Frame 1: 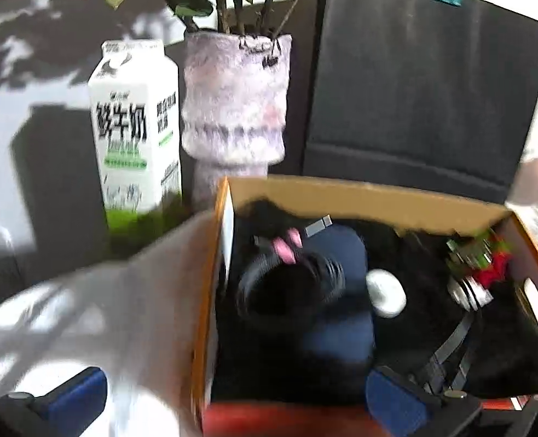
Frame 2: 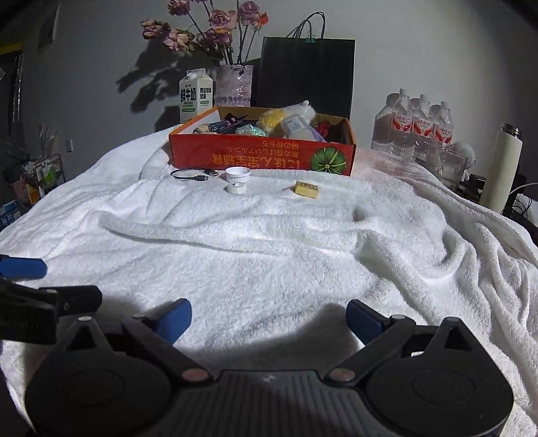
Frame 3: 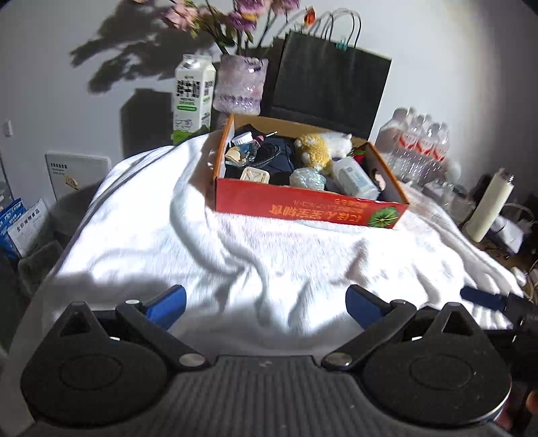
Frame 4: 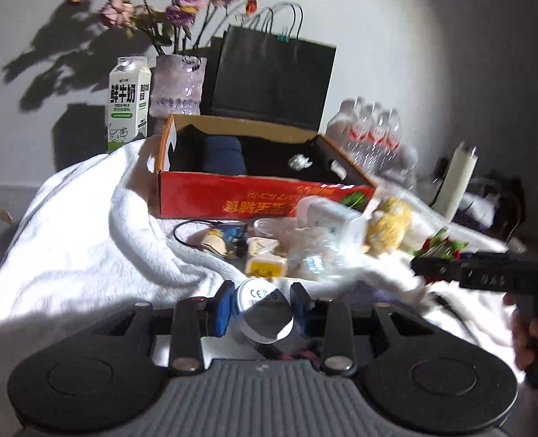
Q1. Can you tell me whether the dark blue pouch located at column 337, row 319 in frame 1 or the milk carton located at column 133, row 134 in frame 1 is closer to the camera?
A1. dark blue pouch

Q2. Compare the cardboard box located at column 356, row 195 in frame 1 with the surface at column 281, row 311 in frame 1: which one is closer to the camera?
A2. surface at column 281, row 311 in frame 1

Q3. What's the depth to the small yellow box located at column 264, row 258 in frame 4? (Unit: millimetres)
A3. 255

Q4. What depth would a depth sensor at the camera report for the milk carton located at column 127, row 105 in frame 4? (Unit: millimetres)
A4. 434

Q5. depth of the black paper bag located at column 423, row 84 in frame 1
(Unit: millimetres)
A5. 397

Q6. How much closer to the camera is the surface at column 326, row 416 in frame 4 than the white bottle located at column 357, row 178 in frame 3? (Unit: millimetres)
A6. 345

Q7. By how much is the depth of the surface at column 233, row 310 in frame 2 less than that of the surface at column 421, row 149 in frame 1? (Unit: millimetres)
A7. 263

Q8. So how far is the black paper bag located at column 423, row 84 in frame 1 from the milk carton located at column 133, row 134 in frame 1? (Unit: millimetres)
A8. 304

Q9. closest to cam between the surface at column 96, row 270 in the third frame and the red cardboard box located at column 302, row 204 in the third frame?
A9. surface at column 96, row 270 in the third frame

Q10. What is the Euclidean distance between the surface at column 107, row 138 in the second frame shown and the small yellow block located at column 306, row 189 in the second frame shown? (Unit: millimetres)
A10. 1200

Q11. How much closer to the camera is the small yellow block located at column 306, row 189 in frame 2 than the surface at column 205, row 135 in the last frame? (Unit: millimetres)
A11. 135

